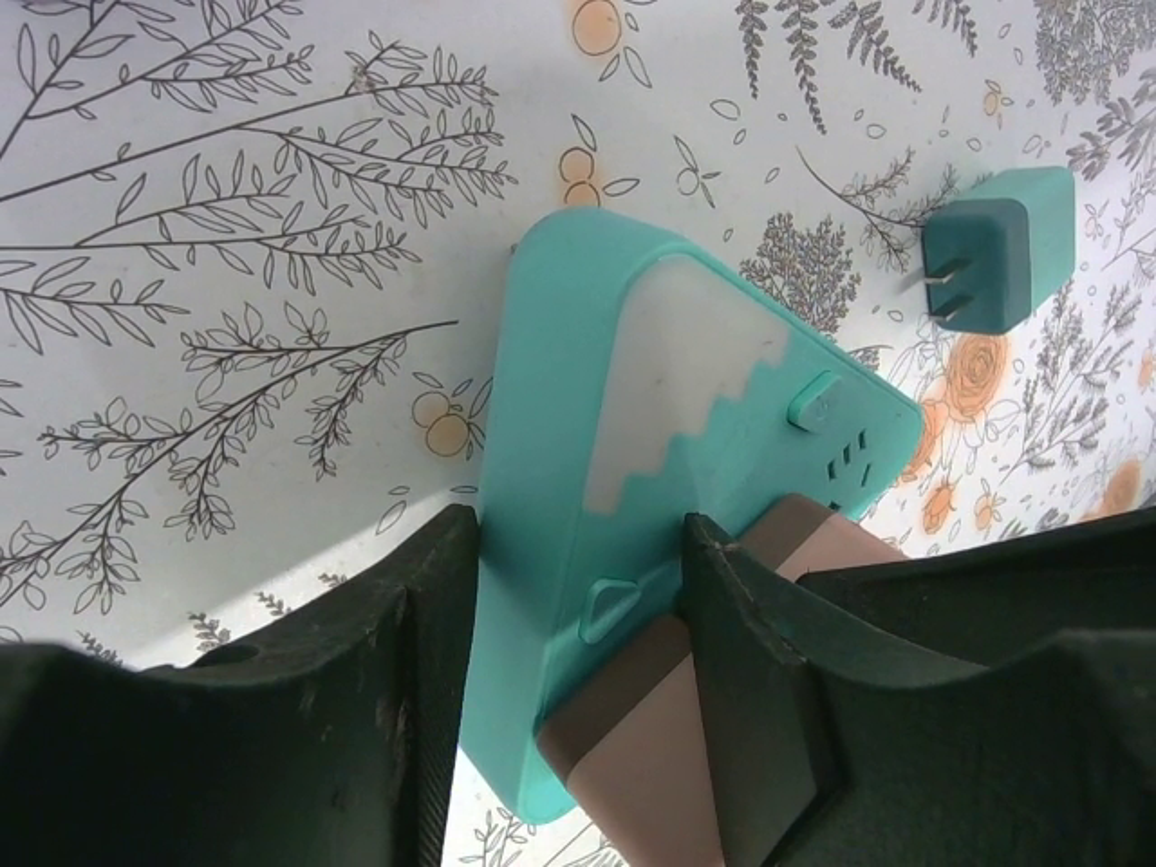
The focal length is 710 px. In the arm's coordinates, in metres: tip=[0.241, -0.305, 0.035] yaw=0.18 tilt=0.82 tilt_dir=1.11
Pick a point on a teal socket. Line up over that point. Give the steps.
Teal socket: pixel (631, 416)
Going straight down, the gripper lands at: (577, 524)
Offset right in the image ≈ -0.003 m
Offset up in the image ≈ 0.028 m
Image right, in the arm's axes = (cos(yaw), sin(yaw)) = (cos(0.18), sin(0.18)) = (0.984, 0.179)
Image up, in the arm's axes = (-sin(yaw), cos(yaw)) = (-0.179, 0.984)
Move = offset right × image right + offset up × image up = -0.003 × (0.984, 0.179) + 0.028 × (-0.179, 0.984) = (-0.008, 0.027) m
Target = tip + move = (0.241, -0.305) + (-0.008, 0.027) = (0.233, -0.278) m
Distance to move = √((-0.008)² + 0.027²) = 0.028 m
Lined up already (within 0.02 m)? 0.028 ≥ 0.02, so no
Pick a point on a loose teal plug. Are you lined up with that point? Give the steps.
Loose teal plug: pixel (990, 253)
Going straight down, the gripper lands at: (577, 524)
Offset right in the image ≈ 0.153 m
Offset up in the image ≈ 0.055 m
Image right, in the arm's axes = (cos(yaw), sin(yaw)) = (cos(0.18), sin(0.18)) = (0.984, 0.179)
Image up, in the arm's axes = (-sin(yaw), cos(yaw)) = (-0.179, 0.984)
Move = offset right × image right + offset up × image up = 0.153 × (0.984, 0.179) + 0.055 × (-0.179, 0.984) = (0.141, 0.082) m
Target = tip + move = (0.241, -0.305) + (0.141, 0.082) = (0.382, -0.223) m
Distance to move = √(0.141² + 0.082²) = 0.163 m
Lined up (within 0.02 m)? 0.163 ≥ 0.02, so no
